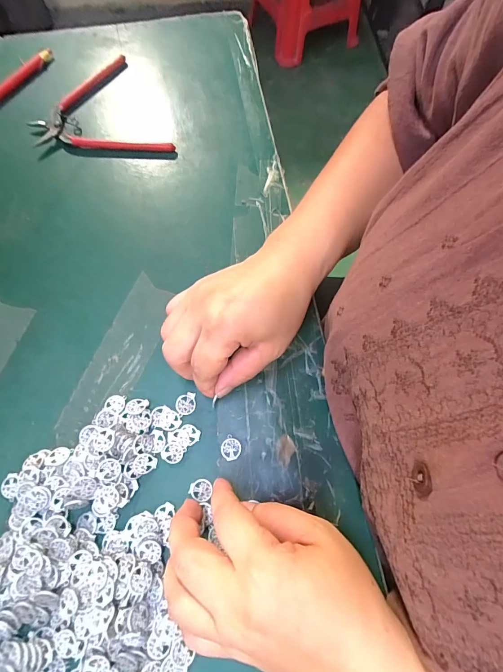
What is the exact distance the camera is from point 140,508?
23.8 centimetres

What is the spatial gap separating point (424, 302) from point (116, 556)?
9.53 inches

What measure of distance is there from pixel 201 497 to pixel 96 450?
0.08 meters

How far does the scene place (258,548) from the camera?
168 mm

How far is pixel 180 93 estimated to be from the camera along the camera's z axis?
36.2 centimetres

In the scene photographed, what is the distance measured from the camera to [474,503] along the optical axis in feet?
0.43

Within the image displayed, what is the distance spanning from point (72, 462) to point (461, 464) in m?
0.24

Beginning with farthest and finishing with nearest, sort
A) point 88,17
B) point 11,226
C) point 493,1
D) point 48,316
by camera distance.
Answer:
point 88,17, point 11,226, point 48,316, point 493,1

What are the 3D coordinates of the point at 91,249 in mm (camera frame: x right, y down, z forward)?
(-145, -78, 307)

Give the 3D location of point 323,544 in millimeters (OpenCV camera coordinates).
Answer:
(38, 111, 180)

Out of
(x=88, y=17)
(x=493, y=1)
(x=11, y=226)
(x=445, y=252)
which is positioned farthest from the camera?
(x=88, y=17)

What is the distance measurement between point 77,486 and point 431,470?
217mm

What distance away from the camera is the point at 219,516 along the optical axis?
0.629ft

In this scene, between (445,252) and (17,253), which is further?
(17,253)

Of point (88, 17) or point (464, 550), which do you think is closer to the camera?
point (464, 550)

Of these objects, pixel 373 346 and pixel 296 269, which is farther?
pixel 296 269

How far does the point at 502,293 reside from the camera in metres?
0.13

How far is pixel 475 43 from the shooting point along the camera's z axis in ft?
0.60

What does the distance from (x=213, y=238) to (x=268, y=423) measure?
17.5 centimetres

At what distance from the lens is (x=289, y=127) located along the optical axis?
53.14 inches

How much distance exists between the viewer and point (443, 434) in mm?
144

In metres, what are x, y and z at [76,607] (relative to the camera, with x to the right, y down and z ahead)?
(-0.108, 0.166, 0.208)

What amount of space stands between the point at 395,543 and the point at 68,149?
42.2cm
